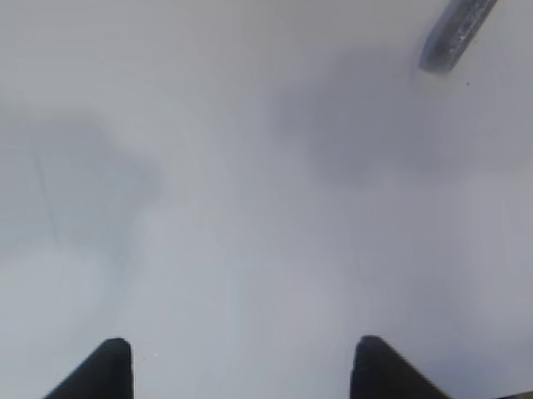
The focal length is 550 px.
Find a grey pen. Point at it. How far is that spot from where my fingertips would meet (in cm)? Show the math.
Where the fingertips would meet: pixel (242, 375), depth ~ 12.0 cm
Grey pen: pixel (462, 24), depth ~ 27.6 cm
Forward = object depth - fingertip depth = 27.6 - 12.0 = 15.6 cm
Right of the fingertips ~ 11.2 cm
Down from the fingertips ~ -13.3 cm
Total distance = sqrt(forward**2 + right**2 + down**2) = sqrt(15.6**2 + 11.2**2 + (-13.3)**2) = 23.4 cm
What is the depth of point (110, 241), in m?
0.268
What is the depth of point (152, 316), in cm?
27.2
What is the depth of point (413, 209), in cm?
28.6
